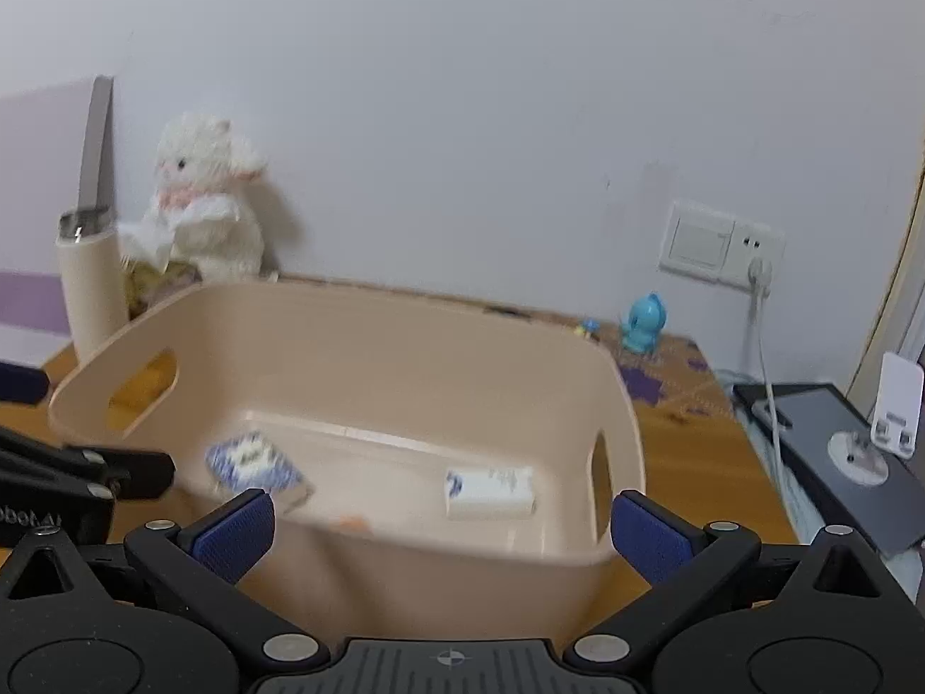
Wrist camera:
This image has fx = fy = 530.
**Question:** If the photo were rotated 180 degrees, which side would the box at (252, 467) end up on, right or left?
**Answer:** right

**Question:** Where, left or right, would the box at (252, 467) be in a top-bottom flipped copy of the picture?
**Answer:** left

